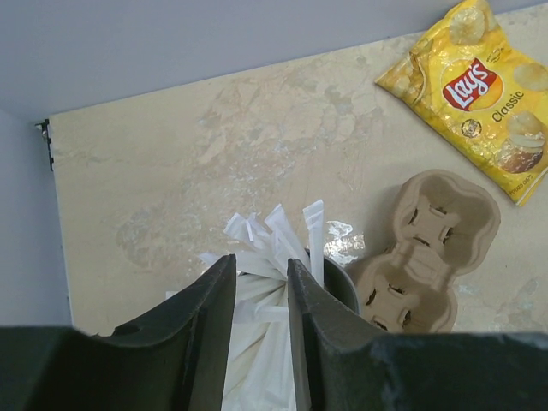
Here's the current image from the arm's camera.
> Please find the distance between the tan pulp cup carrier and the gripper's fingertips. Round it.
About 0.32 m.
